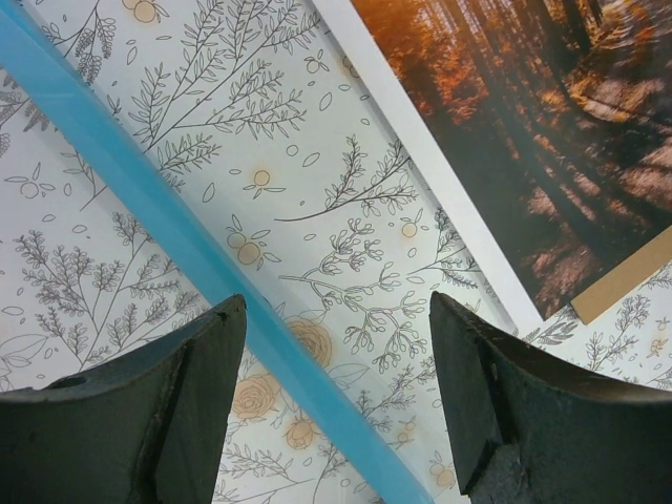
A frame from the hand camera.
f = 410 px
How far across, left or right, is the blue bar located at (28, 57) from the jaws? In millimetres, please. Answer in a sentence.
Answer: Compared with the fingertips, the blue bar located at (28, 57) sits off to the side by 136 millimetres to the left.
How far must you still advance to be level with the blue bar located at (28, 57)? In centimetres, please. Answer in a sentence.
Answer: The approach depth from the fingertips to the blue bar located at (28, 57) is about 10.2 centimetres.
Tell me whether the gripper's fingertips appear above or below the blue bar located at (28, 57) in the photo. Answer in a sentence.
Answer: The gripper's fingertips appear below the blue bar located at (28, 57) in the photo.
